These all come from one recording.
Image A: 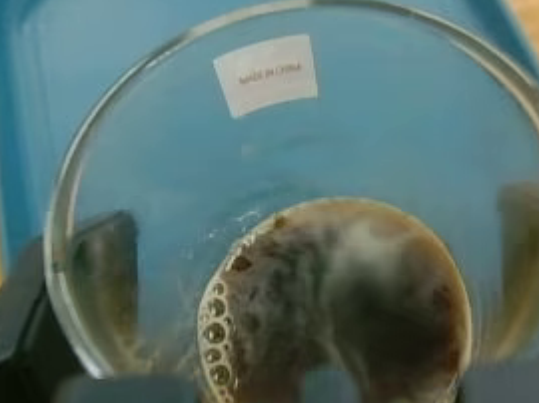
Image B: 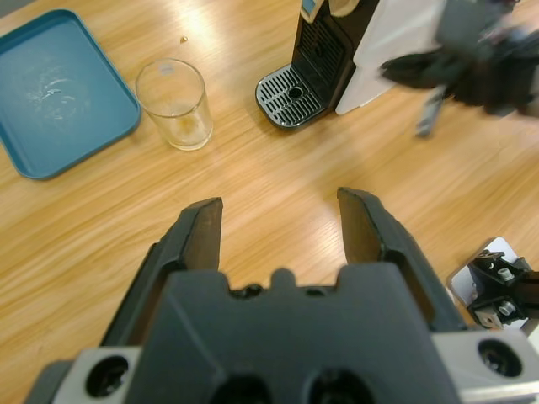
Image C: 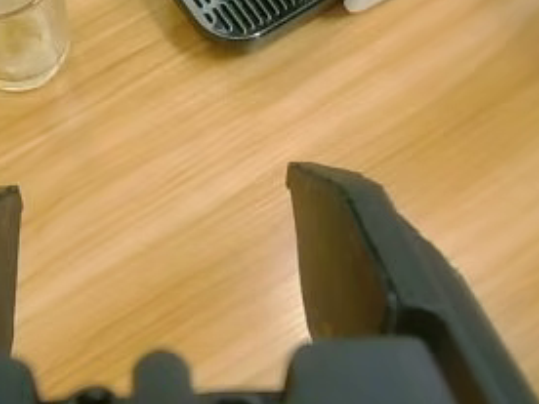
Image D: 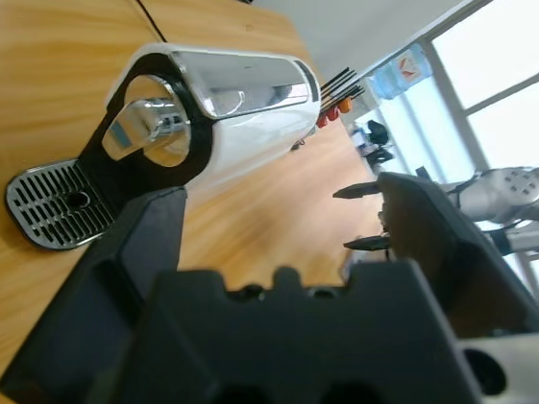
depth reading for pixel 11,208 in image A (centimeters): 18.8
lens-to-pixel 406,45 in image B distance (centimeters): 27.9
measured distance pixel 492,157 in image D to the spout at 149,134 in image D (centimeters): 250.5
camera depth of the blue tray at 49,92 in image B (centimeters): 33.3
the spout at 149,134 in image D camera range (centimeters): 19.3
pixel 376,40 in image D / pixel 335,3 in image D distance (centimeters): 40.5
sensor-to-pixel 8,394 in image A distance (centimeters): 8.0
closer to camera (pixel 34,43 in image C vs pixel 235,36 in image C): pixel 34,43 in image C
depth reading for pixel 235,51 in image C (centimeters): 37.8
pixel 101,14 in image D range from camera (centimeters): 41.8
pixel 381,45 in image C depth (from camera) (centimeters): 40.3
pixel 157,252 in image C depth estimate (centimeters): 33.1
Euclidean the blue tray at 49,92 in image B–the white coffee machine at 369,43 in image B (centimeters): 41.0
